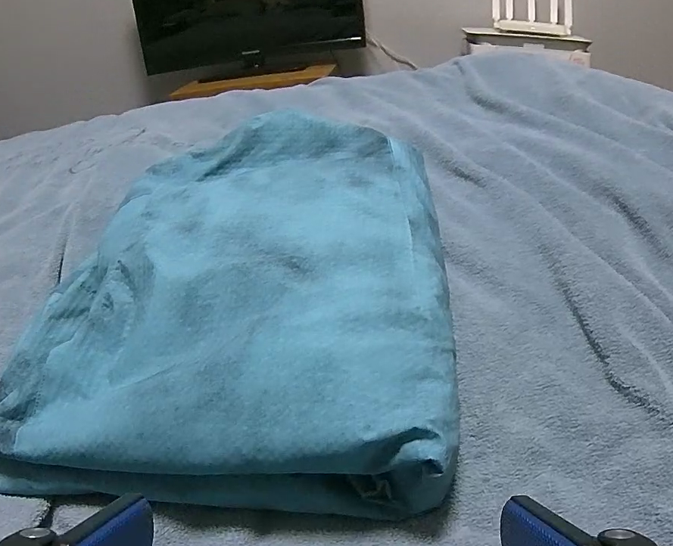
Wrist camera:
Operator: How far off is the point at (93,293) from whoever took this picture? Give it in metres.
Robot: Seen from the camera, the point at (93,293) lies at a depth of 0.432 metres.
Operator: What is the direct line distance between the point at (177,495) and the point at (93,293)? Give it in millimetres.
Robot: Measured in 3D, the distance from the point at (177,495) to the point at (93,293) is 200 millimetres.
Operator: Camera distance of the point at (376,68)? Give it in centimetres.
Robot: From the viewpoint of this photo, the point at (376,68) is 215.2 centimetres away.
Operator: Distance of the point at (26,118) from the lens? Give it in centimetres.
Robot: In this image, the depth of the point at (26,118) is roughly 243.7 centimetres.
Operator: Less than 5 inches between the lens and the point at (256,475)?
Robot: No.
